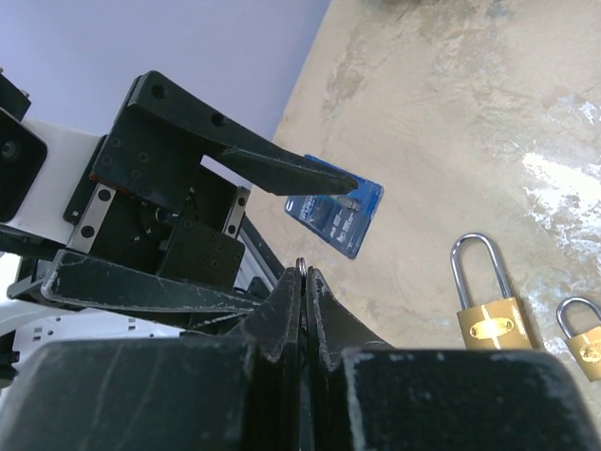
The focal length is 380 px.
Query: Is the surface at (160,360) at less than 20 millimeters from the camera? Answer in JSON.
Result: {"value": false}
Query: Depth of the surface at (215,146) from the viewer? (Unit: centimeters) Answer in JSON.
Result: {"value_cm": 19.8}
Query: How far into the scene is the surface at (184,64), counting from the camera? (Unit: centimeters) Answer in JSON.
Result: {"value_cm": 62.0}
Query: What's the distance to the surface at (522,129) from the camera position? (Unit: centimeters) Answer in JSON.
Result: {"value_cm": 34.0}
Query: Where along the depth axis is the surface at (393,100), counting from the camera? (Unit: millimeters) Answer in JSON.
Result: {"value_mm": 482}
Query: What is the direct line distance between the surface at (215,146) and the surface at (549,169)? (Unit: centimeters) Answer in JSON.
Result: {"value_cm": 28.5}
